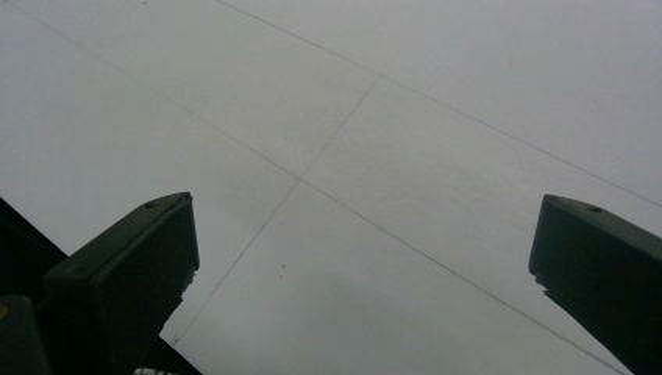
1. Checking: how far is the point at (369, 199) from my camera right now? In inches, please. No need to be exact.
~8 inches.
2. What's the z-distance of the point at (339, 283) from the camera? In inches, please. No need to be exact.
~7 inches.
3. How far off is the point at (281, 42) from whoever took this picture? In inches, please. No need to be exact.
~10 inches.
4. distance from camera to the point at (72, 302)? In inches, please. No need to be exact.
~2 inches.
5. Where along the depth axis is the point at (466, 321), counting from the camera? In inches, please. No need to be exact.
~7 inches.
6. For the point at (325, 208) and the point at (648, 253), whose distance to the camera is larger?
The point at (325, 208).
